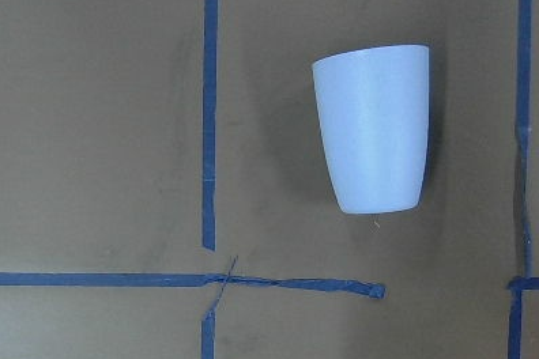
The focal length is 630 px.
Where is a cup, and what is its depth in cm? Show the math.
Pixel: (372, 90)
Edge pixels: (370, 48), (370, 212)
Size in the image = 212 - 48 = 164 px
Actual size ≈ 10.7 cm
Distance from the camera = focal length * actual size / size in the image = 630 * 10.7 / 164 = 41.1 cm
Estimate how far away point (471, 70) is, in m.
0.479
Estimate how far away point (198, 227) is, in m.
0.483
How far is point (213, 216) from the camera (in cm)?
48.3
